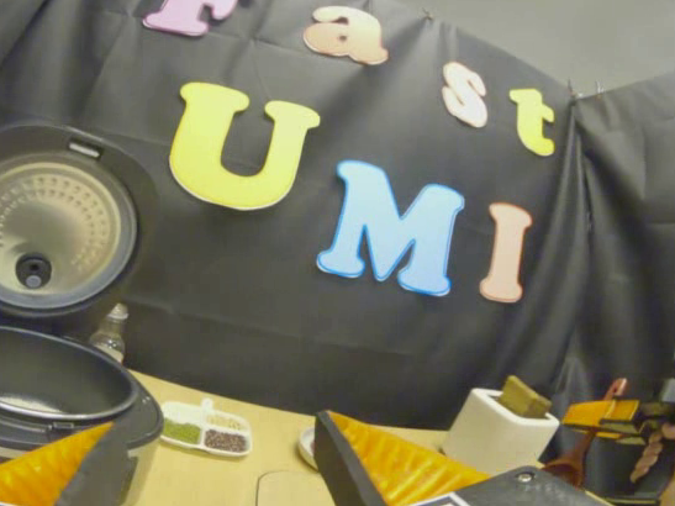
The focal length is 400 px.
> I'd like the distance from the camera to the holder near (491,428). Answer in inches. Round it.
26
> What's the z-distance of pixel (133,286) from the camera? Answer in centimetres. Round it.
78
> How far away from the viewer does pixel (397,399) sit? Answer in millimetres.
995
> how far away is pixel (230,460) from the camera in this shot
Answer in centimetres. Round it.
53
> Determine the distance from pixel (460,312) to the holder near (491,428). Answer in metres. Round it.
0.46
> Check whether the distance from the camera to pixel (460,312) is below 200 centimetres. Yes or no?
Yes
